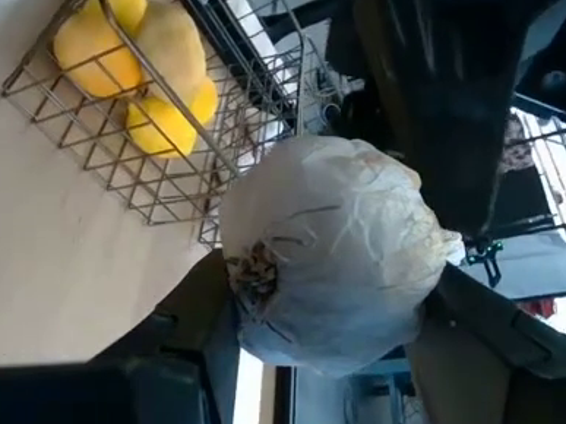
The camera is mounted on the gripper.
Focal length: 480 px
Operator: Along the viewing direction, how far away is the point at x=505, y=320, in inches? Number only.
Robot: 2.8
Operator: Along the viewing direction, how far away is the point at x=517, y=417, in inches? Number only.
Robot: 2.3
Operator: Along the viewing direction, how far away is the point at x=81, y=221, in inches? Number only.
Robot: 13.7
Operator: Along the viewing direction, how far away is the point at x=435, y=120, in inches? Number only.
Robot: 4.8
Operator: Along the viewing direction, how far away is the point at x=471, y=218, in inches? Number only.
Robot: 4.5
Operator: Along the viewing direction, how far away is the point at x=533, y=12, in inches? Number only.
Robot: 5.2
